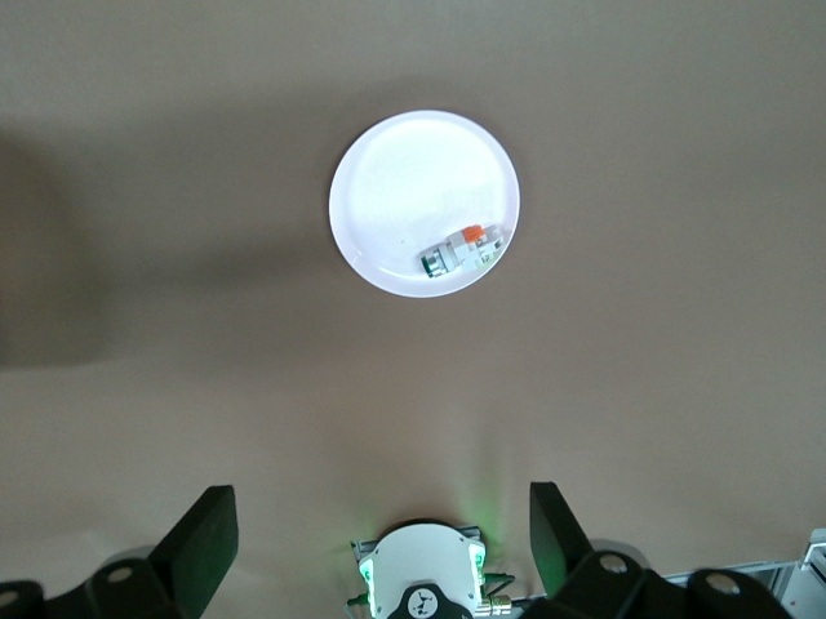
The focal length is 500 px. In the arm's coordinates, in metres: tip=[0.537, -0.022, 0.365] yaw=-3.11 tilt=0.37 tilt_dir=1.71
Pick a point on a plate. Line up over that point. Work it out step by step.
Plate: at (394, 181)
Going straight down, the gripper lands at: (384, 198)
Offset right in the image ≈ 0.011 m
Offset up in the image ≈ 0.018 m
Image right, in the arm's axes = (cos(yaw), sin(yaw)) = (cos(-3.11), sin(-3.11)) = (-1.000, -0.032)
Image up, in the arm's axes = (-sin(yaw), cos(yaw)) = (0.032, -1.000)
Move = offset right · image right + offset up · image up = 0.011 · (-1.000, -0.032) + 0.018 · (0.032, -1.000) = (-0.010, -0.018) m
Goal = tip + move = (0.537, -0.022) + (-0.010, -0.018) = (0.527, -0.040) m
Length of the move = √((-0.010)² + (-0.018)²) = 0.021 m
Lined up before the move (within 0.02 m)? 0.021 ≥ 0.02, so no
